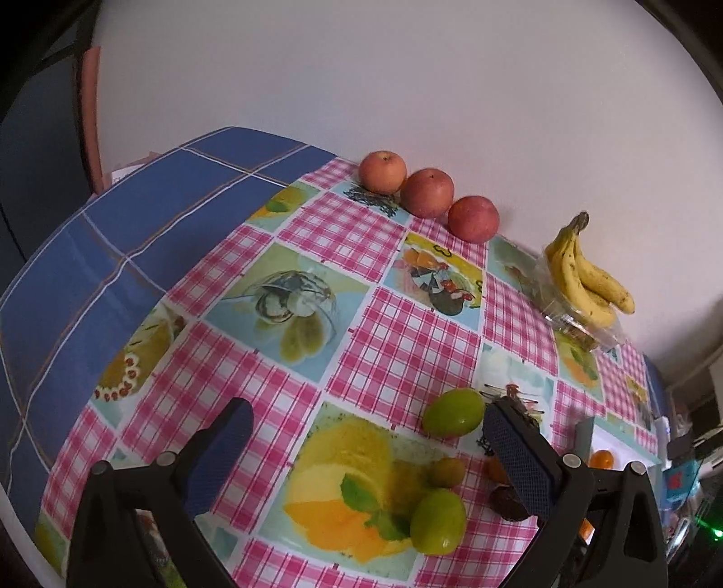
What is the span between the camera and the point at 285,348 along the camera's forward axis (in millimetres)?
215

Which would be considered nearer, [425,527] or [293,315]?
[425,527]

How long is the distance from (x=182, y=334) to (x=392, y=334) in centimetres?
18.5

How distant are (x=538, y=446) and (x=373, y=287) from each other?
0.222 metres

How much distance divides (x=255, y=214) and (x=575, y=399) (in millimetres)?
452

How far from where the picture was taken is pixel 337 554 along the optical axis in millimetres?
137

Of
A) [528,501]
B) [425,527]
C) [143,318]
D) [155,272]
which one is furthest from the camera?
[155,272]

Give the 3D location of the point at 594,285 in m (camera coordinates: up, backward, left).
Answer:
(0.049, -0.304, -0.337)

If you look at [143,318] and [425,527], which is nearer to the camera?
[425,527]

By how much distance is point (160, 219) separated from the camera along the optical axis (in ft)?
0.822

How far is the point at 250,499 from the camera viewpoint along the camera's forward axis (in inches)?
5.70

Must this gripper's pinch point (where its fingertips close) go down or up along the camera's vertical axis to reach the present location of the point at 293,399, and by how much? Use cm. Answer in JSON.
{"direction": "down", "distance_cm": 2.5}

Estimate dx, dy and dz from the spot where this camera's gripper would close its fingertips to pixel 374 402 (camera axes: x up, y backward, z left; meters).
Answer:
(-0.031, -0.080, -0.007)

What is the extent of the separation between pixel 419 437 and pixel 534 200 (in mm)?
407

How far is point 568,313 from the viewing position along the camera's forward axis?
0.301 metres

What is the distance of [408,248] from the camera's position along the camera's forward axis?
32.0 centimetres

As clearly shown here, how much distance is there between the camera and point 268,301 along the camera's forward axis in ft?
0.769

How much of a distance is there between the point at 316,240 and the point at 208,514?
27.3cm

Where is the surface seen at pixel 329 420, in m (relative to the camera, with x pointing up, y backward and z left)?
(-0.075, -0.193, 0.027)

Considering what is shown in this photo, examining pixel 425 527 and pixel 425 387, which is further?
pixel 425 387

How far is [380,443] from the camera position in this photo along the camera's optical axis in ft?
0.632

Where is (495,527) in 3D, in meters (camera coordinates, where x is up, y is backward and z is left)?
(-0.179, -0.169, -0.111)

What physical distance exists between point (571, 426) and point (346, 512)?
0.898 feet

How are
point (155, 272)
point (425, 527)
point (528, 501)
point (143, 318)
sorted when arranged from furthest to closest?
point (155, 272), point (143, 318), point (425, 527), point (528, 501)

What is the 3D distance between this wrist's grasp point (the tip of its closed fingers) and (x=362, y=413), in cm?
8.1

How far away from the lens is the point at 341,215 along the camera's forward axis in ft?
1.067

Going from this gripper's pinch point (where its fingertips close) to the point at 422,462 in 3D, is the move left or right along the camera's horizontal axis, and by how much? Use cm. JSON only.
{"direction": "right", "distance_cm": 4.4}
